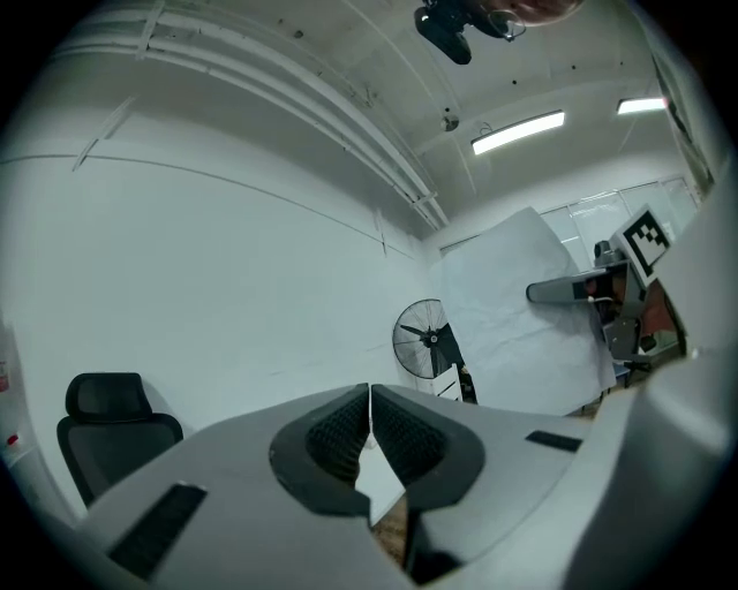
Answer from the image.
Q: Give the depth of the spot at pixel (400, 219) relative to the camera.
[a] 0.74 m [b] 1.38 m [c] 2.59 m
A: c
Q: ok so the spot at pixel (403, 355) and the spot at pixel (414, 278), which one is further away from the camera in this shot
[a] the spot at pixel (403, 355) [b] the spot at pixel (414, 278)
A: b
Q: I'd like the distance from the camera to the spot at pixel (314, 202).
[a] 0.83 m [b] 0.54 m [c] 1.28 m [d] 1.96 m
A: c
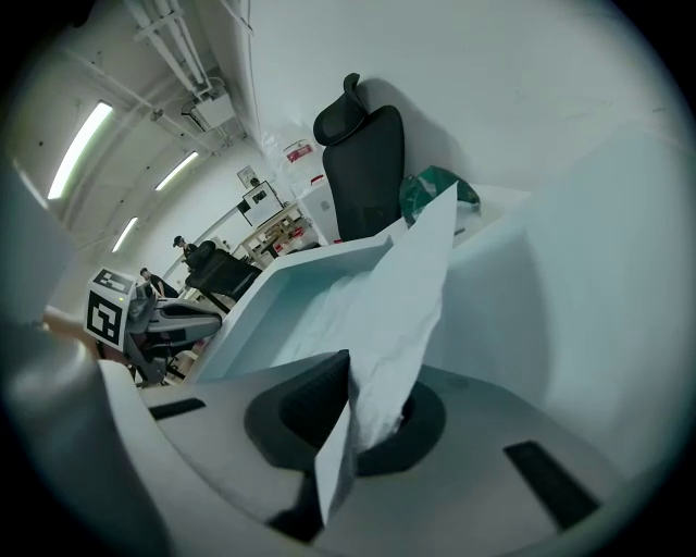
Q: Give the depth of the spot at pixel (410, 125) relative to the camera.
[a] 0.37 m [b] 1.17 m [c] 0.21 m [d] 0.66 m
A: a
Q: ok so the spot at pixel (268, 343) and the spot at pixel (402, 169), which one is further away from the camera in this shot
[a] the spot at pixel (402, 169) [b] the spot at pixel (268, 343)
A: a
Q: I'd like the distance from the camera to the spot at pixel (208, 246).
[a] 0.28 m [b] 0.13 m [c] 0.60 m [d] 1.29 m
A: d
